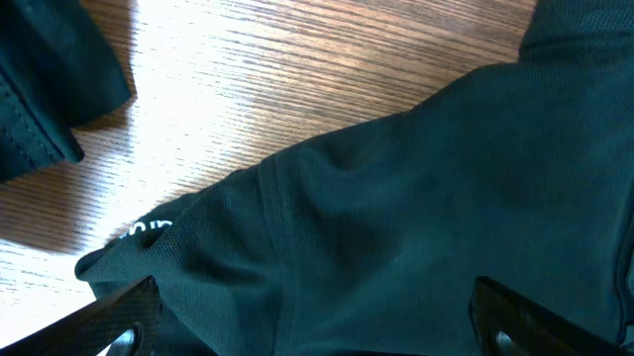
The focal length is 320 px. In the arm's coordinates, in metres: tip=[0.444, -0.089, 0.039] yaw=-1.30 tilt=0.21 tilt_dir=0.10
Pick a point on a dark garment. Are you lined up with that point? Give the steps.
Dark garment: pixel (320, 257)
Going straight down, the gripper lands at: (312, 243)
Offset right in the picture ≈ 0.003 m
Offset up in the picture ≈ -0.006 m
Picture right, in the arm's axes = (cos(yaw), sin(yaw)) = (cos(-1.30), sin(-1.30)) = (0.267, -0.964)
Picture up, in the arm's axes = (-sin(yaw), cos(yaw)) = (0.964, 0.267)
Move = offset right · picture right + offset up · picture up = 0.003 · (0.267, -0.964) + (-0.006) · (0.964, 0.267) = (-0.005, -0.004) m
Target = tip + move = (0.444, -0.089) + (-0.005, -0.004) = (0.439, -0.093) m
Distance to move = √((-0.005)² + (-0.004)²) = 0.006 m
Lined up (within 0.02 m)? 0.006 < 0.02, so yes
